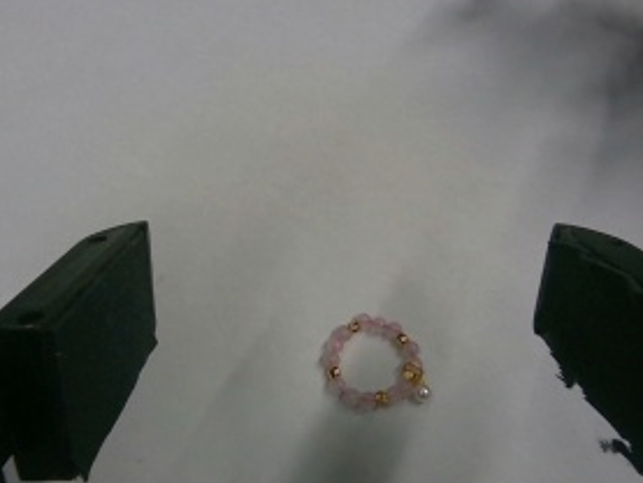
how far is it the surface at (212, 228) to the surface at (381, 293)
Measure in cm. Approximately 5.6 cm.
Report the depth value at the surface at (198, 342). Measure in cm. About 13.6 cm from the camera.
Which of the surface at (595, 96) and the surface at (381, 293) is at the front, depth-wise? The surface at (381, 293) is closer.
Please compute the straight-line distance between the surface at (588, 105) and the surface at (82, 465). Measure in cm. 23.4 cm
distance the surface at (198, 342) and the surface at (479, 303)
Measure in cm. Around 8.6 cm.
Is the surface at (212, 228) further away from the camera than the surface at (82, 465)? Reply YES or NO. YES
